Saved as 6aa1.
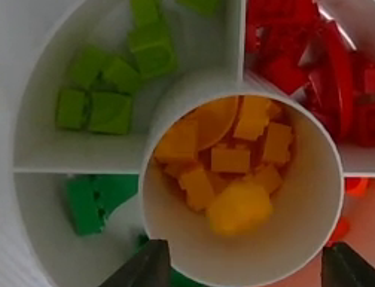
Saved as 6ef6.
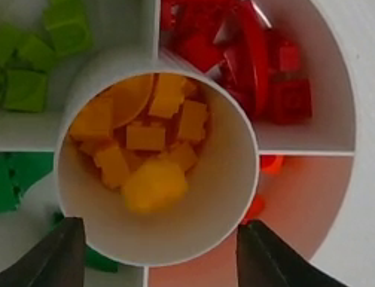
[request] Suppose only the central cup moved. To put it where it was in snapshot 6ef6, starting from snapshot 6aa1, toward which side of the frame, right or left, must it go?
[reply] left
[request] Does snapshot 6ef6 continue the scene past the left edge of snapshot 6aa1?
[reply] no
